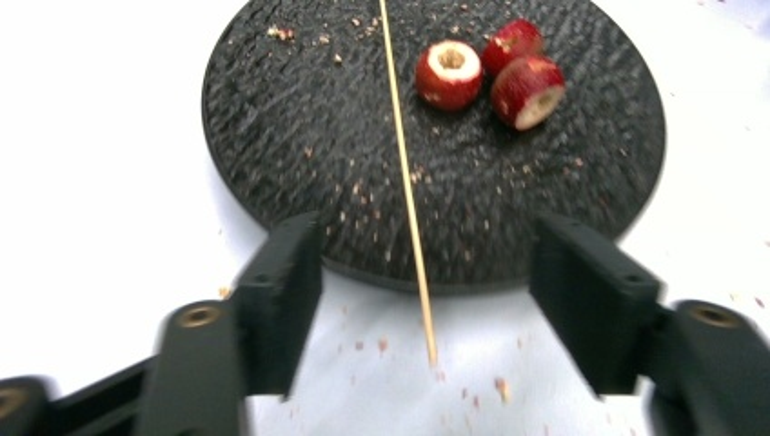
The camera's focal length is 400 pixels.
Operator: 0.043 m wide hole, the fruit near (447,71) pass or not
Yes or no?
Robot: Yes
